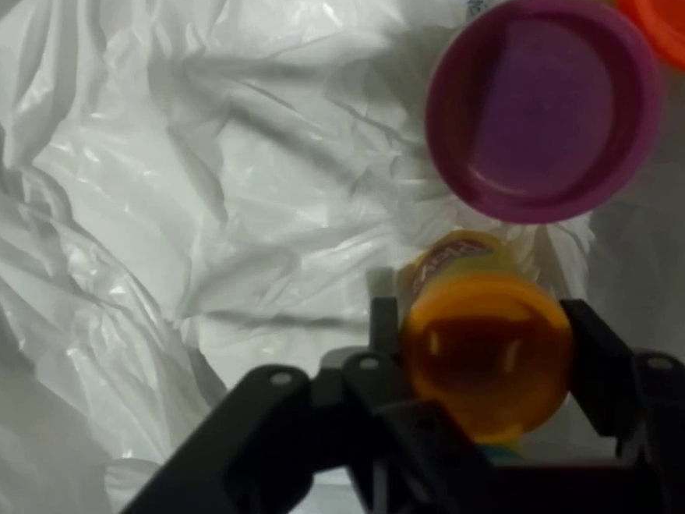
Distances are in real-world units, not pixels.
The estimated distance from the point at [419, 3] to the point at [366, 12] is 1.5 centimeters.
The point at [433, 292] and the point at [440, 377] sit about 2.5 centimeters from each other.
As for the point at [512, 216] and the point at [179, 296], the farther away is the point at [179, 296].
